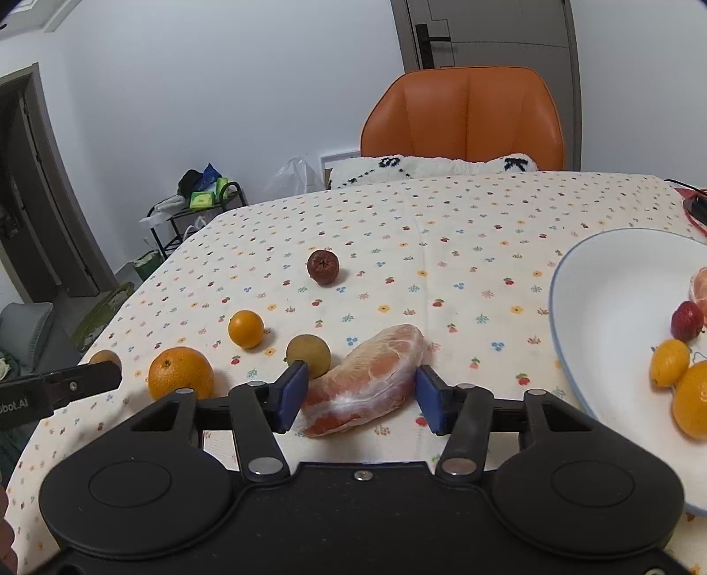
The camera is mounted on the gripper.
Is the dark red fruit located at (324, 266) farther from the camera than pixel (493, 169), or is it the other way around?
pixel (493, 169)
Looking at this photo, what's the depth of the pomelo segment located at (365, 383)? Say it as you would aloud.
five inches
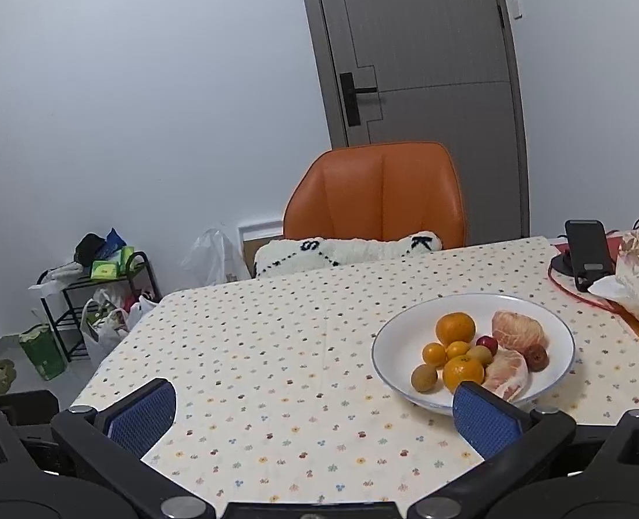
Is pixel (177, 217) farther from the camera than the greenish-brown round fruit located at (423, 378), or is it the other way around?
pixel (177, 217)
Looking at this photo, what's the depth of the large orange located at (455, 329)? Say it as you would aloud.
seventeen inches
